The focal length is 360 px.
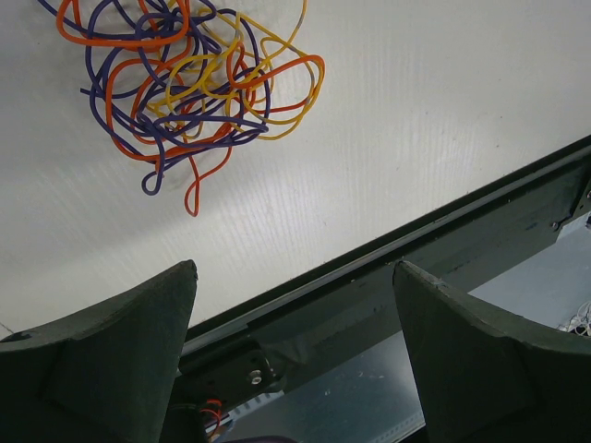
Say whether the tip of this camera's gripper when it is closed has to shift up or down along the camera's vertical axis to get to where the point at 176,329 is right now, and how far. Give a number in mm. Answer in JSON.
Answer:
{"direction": "down", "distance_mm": 18}

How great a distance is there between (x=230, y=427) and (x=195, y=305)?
196mm

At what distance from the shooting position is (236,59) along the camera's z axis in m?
0.170

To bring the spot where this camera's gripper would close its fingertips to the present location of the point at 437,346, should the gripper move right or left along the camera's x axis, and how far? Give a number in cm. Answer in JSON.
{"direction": "right", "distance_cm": 4.2}

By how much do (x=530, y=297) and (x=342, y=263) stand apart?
43.5 centimetres

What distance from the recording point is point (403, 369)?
0.497 metres

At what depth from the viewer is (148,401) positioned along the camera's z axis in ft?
0.336

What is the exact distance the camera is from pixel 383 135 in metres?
0.245

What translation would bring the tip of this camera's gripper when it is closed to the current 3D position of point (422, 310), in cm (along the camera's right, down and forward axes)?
(4.2, 1.0, -3.3)

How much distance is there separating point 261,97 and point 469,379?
0.161 meters

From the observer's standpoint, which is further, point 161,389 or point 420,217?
point 420,217

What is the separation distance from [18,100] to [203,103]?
0.245 feet

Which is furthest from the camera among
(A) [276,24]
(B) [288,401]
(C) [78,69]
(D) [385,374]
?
(D) [385,374]

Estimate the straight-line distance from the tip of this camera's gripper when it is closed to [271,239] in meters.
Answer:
0.107

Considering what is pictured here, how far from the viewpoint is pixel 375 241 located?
310mm

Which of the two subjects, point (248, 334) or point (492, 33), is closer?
point (492, 33)

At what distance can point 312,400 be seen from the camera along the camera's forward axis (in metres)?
0.428

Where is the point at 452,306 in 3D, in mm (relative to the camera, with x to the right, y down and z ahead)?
(40, 21, 94)

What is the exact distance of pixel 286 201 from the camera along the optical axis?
241 millimetres

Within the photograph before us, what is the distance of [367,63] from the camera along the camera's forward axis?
20.8 centimetres

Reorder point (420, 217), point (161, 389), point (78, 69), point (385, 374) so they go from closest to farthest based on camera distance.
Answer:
1. point (161, 389)
2. point (78, 69)
3. point (420, 217)
4. point (385, 374)

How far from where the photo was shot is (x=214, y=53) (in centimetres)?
15.4

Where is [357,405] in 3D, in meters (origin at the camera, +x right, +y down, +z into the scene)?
(0.082, 0.246, 0.498)

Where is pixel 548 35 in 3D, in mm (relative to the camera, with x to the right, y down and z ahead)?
(182, -139, 260)

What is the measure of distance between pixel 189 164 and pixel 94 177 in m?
0.047

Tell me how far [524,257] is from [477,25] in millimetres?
340

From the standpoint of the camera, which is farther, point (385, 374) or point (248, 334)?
point (385, 374)
